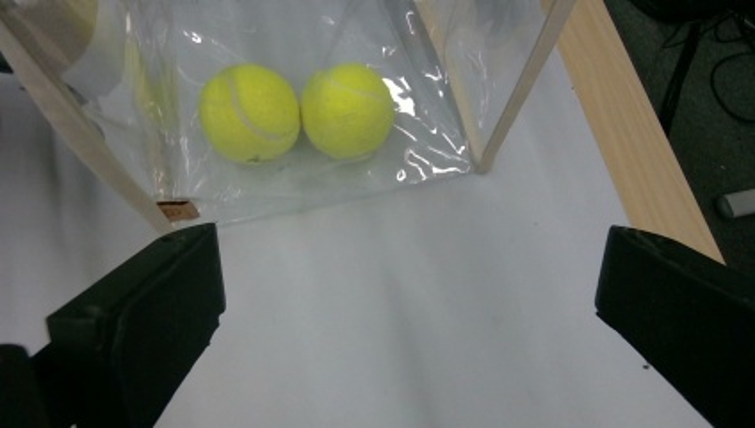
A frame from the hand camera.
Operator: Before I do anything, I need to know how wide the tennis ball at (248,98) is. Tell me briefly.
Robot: Width-wise, the tennis ball at (248,98) comes in at 6 cm.
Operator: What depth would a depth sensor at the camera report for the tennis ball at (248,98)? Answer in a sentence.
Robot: The image puts the tennis ball at (248,98) at a depth of 24 cm.
